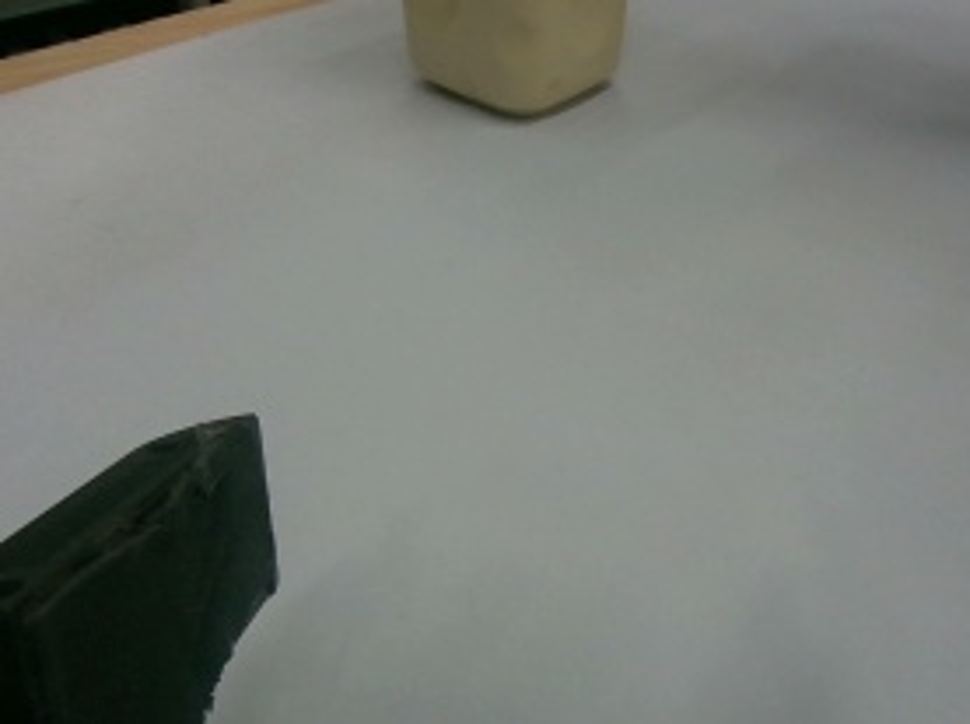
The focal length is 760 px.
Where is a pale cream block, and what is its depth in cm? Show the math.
Location: (520, 54)
Edge pixels: (414, 57), (618, 57)
Apparent size = 618 - 414 = 204 px
Physical size: about 9.3 cm
Depth = focal length * physical size / apparent size = 760 * 9.3 / 204 = 34.6 cm
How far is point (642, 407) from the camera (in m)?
0.216
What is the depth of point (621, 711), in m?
0.154
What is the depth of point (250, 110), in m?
0.337
